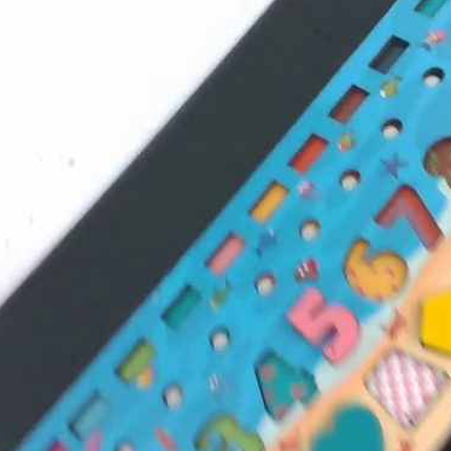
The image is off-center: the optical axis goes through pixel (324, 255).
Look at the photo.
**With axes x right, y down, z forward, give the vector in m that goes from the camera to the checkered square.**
0.040, 0.065, 0.358

